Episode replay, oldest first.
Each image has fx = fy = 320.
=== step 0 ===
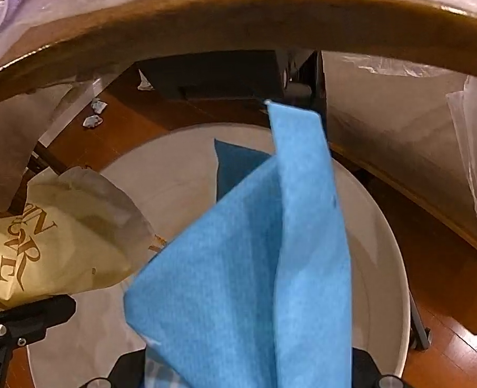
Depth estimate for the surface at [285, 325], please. about 6.6 cm
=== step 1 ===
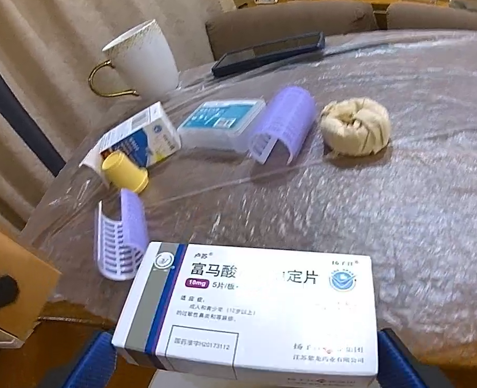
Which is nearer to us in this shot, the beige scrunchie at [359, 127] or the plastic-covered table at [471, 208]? the plastic-covered table
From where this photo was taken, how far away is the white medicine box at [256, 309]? about 11.4 cm
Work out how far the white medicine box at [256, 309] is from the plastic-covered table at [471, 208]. about 16.5 cm
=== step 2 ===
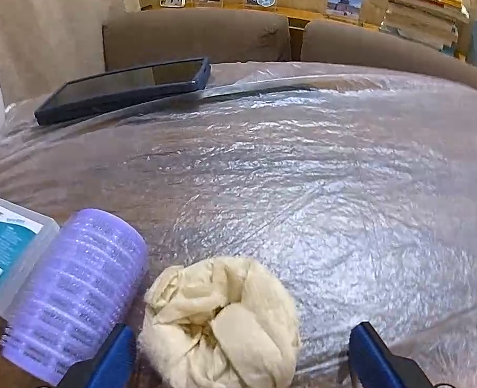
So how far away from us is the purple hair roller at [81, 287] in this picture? about 10.8 cm
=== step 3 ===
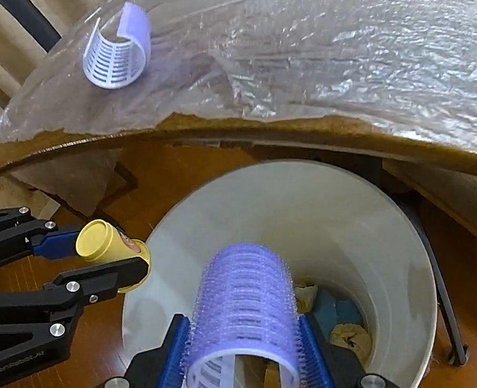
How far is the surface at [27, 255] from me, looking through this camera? about 17.0 cm
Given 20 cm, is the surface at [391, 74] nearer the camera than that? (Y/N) Y
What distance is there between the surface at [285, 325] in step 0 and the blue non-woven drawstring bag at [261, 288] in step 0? about 1.1 cm
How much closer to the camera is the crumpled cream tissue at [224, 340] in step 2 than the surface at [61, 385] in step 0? 8.1 cm
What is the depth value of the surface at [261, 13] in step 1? about 133.5 cm
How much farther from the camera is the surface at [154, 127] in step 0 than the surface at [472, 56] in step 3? 108.8 cm
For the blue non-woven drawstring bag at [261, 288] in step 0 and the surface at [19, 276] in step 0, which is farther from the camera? the surface at [19, 276] in step 0
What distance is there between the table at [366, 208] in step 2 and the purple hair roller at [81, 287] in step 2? about 14.3 cm
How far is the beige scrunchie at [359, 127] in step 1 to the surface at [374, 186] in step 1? about 4.6 cm
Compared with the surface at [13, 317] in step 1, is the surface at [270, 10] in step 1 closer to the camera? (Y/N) N
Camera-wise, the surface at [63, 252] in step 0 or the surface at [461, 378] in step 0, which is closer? the surface at [63, 252] in step 0
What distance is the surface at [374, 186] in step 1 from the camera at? about 22.0 cm
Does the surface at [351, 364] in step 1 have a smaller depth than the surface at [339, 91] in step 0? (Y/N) Y
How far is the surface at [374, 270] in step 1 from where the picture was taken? about 17.6 cm
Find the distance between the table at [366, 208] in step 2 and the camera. about 16.6 cm
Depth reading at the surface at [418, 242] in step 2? about 14.8 cm
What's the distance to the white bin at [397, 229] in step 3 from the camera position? about 24.4 cm
